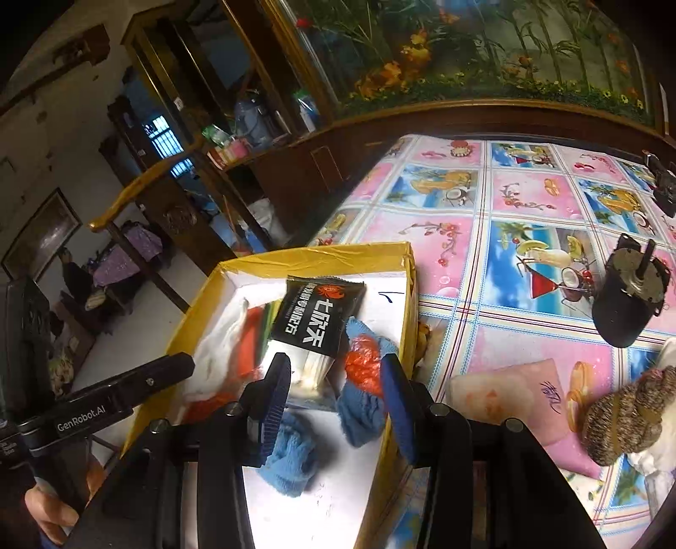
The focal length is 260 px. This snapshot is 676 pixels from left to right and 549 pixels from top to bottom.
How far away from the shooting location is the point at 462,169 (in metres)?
0.355

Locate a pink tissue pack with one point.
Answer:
[520,400]

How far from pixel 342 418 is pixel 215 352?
0.136 meters

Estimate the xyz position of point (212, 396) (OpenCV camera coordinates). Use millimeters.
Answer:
(-103, 89, 191)

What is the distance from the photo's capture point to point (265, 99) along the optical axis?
4.203 feet

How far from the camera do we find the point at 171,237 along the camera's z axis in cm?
67.0

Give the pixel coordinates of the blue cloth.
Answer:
(362, 408)

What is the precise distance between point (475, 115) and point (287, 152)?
1001mm

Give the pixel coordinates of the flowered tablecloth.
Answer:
[528,202]

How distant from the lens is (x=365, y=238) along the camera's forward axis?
0.308 meters

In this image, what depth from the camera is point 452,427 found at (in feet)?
0.224

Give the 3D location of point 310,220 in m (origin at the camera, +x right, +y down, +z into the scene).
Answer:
(-0.038, -0.116, 0.411)

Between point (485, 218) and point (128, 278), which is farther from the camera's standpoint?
point (128, 278)

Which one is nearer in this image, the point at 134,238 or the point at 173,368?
the point at 173,368

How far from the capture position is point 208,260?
75.3 cm

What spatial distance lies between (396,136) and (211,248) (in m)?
1.002

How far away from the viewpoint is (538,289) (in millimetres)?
177

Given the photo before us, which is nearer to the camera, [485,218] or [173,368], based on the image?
[173,368]

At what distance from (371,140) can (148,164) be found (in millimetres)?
3127

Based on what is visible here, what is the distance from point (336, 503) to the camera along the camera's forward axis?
130mm

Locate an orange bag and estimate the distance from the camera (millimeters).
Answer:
[362, 364], 163 millimeters

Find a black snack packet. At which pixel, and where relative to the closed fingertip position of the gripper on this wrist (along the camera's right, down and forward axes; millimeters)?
(320,322), offset (-11, -14, 67)

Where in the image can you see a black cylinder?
[629, 303]
